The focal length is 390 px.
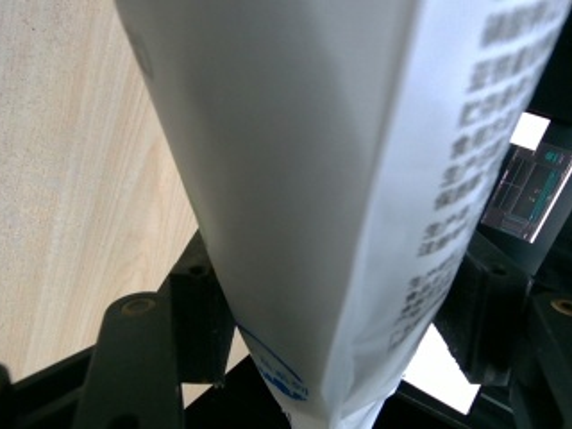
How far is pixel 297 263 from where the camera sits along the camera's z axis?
2.24 inches

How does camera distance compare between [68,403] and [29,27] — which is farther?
[29,27]

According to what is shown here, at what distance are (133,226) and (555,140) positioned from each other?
62.38 inches

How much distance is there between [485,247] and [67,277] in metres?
0.20

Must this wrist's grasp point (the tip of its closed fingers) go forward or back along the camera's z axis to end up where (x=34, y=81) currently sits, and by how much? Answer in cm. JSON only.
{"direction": "forward", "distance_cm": 4.1}

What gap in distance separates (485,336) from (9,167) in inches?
7.00

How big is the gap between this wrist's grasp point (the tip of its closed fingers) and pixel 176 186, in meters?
0.17

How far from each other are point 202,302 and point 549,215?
164.7 cm

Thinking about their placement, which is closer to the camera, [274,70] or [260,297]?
[274,70]

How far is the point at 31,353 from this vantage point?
0.21 meters

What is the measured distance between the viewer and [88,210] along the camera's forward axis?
202 millimetres

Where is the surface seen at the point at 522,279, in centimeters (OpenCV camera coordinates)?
(4.6, 1.3, 7.4)

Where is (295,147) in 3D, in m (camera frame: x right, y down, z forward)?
(0.001, -0.008, 0.046)

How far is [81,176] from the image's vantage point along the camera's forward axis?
0.19 m

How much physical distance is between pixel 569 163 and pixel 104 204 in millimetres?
1609

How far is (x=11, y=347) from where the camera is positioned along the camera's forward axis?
0.19 metres

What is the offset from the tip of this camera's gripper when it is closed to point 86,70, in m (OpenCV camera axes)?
(-0.098, -0.069, 0.058)

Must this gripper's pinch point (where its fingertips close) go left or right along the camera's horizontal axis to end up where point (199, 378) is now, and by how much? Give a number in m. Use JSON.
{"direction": "left", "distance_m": 0.029}

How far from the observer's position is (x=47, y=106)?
6.37 inches

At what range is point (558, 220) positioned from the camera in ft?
4.55

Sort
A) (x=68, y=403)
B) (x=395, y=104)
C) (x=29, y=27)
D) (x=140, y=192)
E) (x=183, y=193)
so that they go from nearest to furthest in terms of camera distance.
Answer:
(x=395, y=104), (x=68, y=403), (x=29, y=27), (x=140, y=192), (x=183, y=193)

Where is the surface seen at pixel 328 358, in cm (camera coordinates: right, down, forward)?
(0.7, 2.5, 6.7)

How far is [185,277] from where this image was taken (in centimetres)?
7.7

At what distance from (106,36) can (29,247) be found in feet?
0.33

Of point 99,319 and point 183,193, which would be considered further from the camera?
point 183,193

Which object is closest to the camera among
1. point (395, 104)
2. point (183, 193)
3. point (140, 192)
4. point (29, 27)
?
point (395, 104)

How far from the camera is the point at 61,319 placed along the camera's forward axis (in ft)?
0.70
